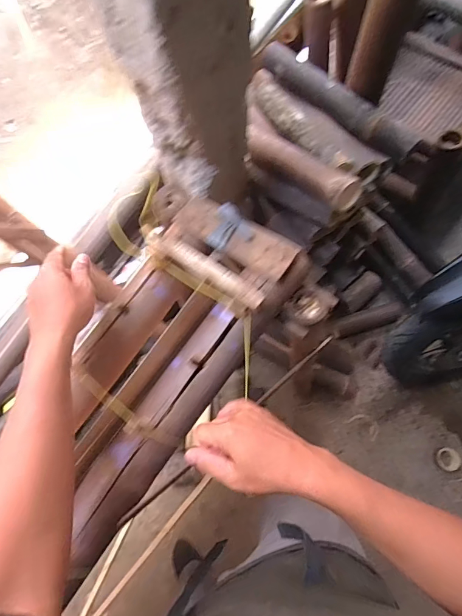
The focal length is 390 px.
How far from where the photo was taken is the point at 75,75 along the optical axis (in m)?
1.158

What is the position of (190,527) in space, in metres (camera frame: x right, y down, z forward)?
(-0.136, 0.738, 1.326)

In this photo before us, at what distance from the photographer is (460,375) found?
1356 millimetres

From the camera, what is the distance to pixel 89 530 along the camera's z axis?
47.2 centimetres

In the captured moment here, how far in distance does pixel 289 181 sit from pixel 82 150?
0.834m

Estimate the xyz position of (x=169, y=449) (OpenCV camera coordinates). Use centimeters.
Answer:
(-7.7, 17.9, 49.7)

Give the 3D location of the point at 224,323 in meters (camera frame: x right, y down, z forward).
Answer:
(-0.008, 0.021, 0.521)

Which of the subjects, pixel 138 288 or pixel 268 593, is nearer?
pixel 268 593

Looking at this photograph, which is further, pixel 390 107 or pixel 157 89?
pixel 390 107

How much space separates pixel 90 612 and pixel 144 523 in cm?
30.3

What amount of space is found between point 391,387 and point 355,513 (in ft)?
3.817

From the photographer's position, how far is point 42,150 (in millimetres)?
1248

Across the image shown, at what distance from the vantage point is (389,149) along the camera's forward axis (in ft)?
2.895

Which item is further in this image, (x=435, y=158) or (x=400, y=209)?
(x=400, y=209)

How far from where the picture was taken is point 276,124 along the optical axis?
37.35 inches

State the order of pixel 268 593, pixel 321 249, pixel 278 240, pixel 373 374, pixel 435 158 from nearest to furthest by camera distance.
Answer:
pixel 268 593 → pixel 278 240 → pixel 321 249 → pixel 435 158 → pixel 373 374

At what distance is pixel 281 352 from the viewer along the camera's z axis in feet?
4.481

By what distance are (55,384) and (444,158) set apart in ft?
4.513

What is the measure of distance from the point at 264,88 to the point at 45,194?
2.648 feet

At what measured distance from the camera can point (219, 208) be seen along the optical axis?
0.567m

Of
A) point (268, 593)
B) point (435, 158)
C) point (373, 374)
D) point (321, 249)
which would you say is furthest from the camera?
point (373, 374)

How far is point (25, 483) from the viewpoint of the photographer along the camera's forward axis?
341 mm

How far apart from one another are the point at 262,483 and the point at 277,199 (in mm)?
714
